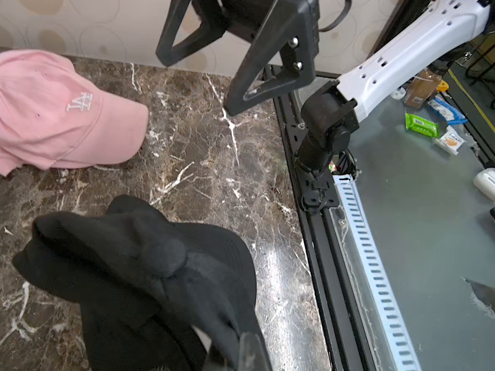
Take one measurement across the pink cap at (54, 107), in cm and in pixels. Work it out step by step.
True size ≈ 18.5 cm
Endpoints: (49, 52), (61, 167)
Size in the image = √((61 - 49)² + (167 - 52)²) = 116 px
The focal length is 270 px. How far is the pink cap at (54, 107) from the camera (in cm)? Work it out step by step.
Distance from the camera = focal length × true size / size in the image = 270 × 18.5 / 116 = 43.1 cm
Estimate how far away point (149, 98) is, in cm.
57.2
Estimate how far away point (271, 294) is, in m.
0.40
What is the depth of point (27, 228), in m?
0.38
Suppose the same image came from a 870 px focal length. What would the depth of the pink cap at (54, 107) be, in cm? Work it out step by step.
Distance from the camera = focal length × true size / size in the image = 870 × 18.5 / 116 = 138.8 cm
